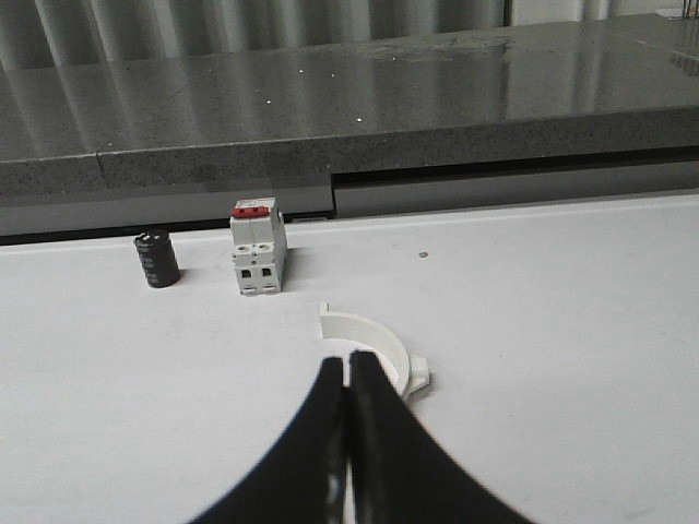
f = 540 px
Which is nearer to us in this shot, the spot at (152,467) or the spot at (308,317)? Reply in plain English. Answer: Should be the spot at (152,467).
Checking: how far is the spot at (662,241) from my camera right now? Reply in plain English. Answer: Estimated at 0.488 m.
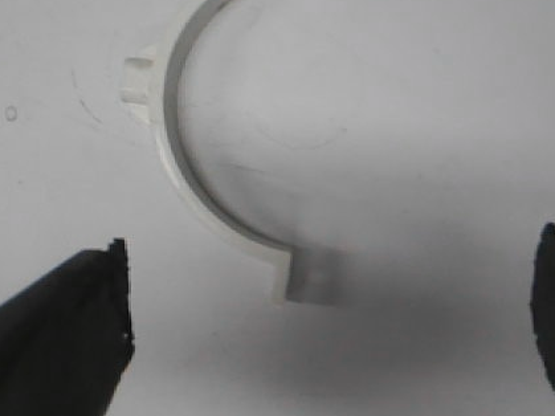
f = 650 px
Checking: how far is the spot at (319,227) from my camera right now? Reply in plain English. Answer: Estimated at 0.261 m.
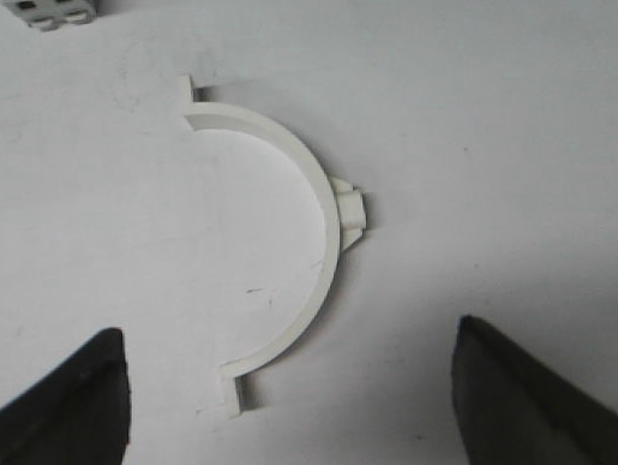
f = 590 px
Checking: how far is the spot at (395,421) from my camera right now? Reply in plain English. Answer: Estimated at 0.261 m.
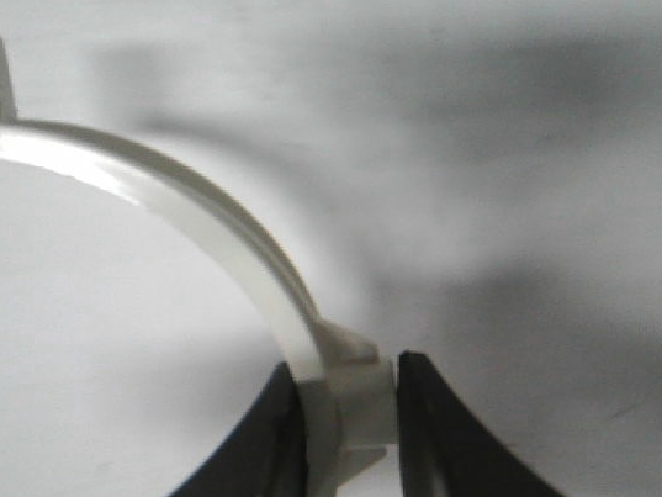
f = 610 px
Checking: how far is the spot at (190,91) from my camera right now? Reply in plain English. Answer: Estimated at 0.149 m.
